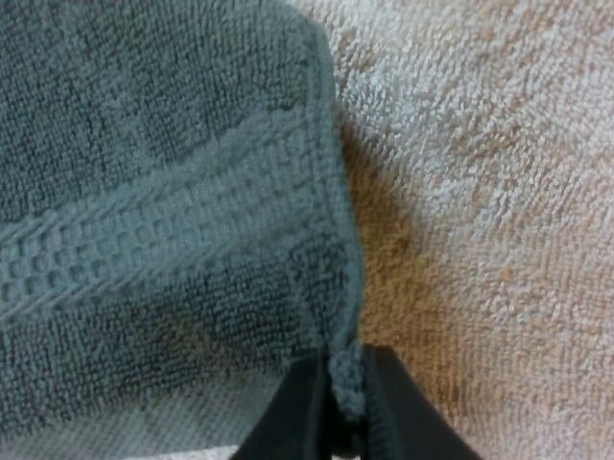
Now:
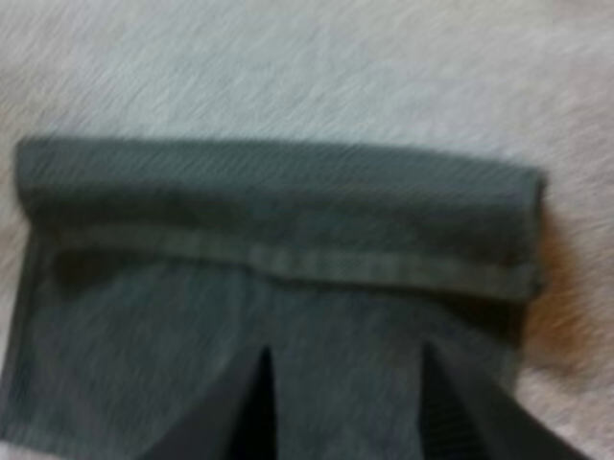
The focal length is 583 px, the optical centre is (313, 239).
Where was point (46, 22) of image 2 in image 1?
out of view
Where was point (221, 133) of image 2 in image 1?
out of view
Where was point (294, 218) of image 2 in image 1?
out of view
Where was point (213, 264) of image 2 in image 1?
out of view
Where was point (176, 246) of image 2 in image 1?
out of view
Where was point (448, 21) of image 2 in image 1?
out of view
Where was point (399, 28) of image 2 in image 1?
out of view
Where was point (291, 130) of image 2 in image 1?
out of view
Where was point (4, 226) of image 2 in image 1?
out of view
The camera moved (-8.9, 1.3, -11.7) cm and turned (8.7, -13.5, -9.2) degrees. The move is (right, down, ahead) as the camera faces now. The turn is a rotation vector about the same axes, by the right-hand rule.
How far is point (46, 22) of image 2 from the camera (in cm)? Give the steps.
Match in image 1: out of view, so can't triangulate
Depth ≈ 39.8 cm
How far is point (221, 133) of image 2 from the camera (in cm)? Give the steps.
Match in image 1: out of view, so can't triangulate
Depth ≈ 35.1 cm
